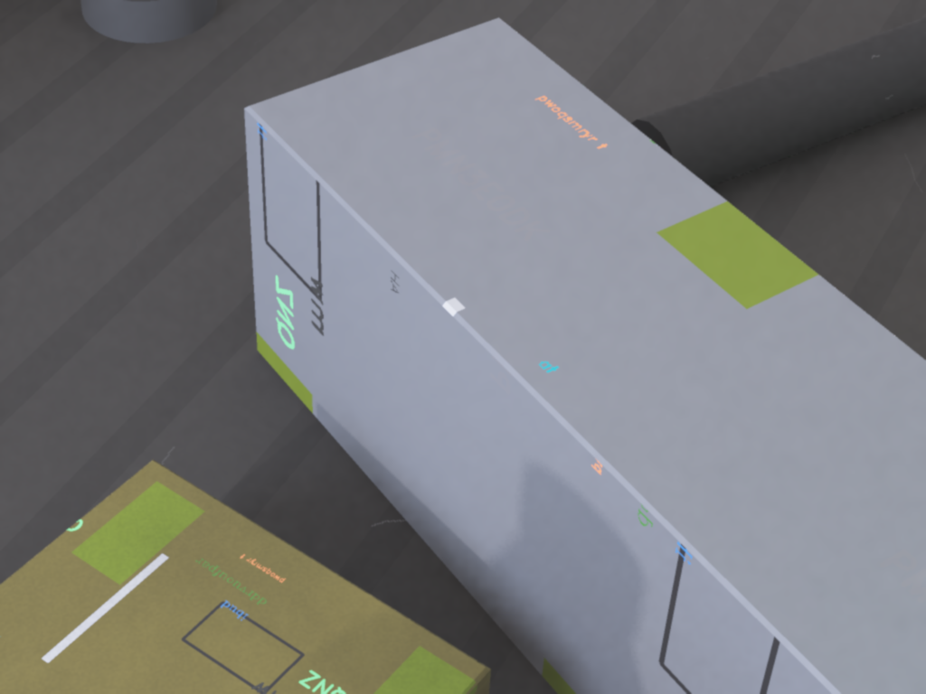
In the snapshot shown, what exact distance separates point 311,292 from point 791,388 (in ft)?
0.394

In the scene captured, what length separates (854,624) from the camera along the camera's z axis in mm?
298

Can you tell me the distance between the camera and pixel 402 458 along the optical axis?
39.9 centimetres

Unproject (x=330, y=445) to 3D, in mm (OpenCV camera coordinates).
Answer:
(-32, 24, 429)

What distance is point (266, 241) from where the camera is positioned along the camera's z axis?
1.373 ft

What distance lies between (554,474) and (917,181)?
22.0cm

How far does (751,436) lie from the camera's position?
33.0cm

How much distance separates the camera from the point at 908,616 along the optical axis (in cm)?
30.0

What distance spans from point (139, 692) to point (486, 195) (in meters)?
0.125

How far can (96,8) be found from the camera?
54.7cm

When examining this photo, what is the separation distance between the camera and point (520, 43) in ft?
1.383

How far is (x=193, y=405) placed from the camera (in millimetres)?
437

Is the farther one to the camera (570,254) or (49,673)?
(570,254)

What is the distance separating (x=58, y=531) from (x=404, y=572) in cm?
8.0

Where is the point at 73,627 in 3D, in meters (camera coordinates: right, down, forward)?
(-0.077, 0.055, 0.350)

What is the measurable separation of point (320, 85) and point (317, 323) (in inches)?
2.15

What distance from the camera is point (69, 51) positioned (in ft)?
1.788

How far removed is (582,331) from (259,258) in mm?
107

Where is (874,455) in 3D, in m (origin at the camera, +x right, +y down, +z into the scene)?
(0.075, 0.020, 0.327)

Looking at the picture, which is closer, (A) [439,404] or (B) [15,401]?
(A) [439,404]

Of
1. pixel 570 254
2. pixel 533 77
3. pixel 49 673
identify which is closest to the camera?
pixel 49 673

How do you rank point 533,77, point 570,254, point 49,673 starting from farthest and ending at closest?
1. point 533,77
2. point 570,254
3. point 49,673
